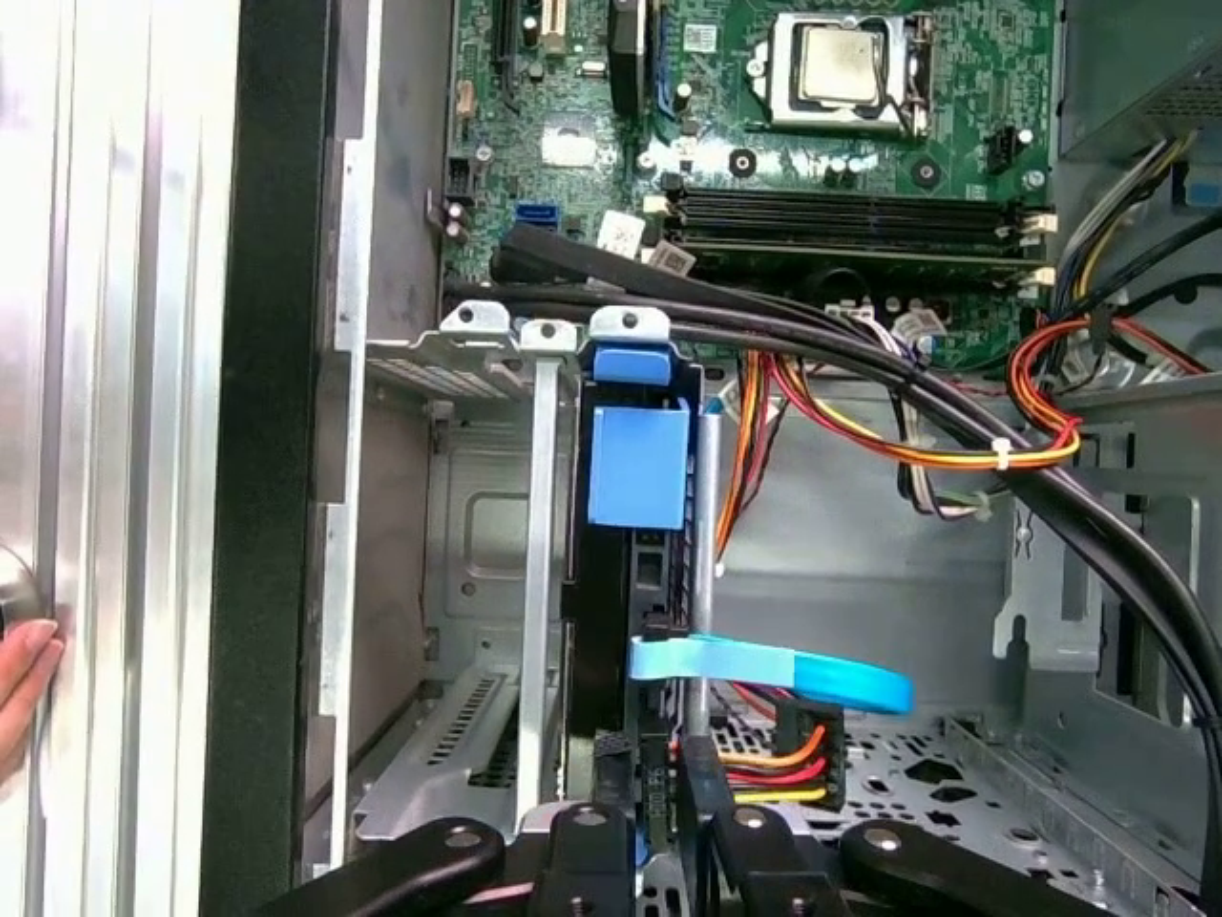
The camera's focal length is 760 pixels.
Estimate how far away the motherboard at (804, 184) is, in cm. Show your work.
Real size ≈ 24.1 cm
Opposite edges: (447, 184), (1047, 184)
Apparent size = 1047 - 447 = 600 px
Depth = focal length * real size / apparent size = 760 * 24.1 / 600 = 30.5 cm
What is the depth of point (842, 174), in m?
0.302
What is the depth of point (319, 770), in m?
0.156
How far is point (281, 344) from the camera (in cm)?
14.9
